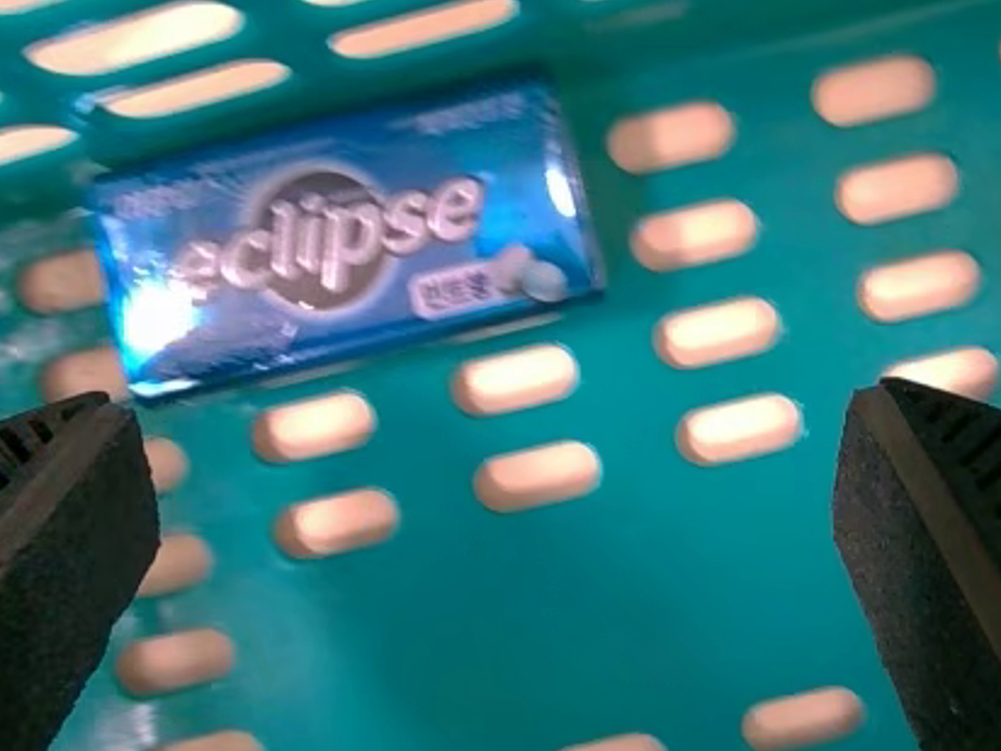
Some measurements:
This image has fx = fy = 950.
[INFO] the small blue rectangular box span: 8cm
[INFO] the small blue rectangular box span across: 4cm
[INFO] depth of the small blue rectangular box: 15cm
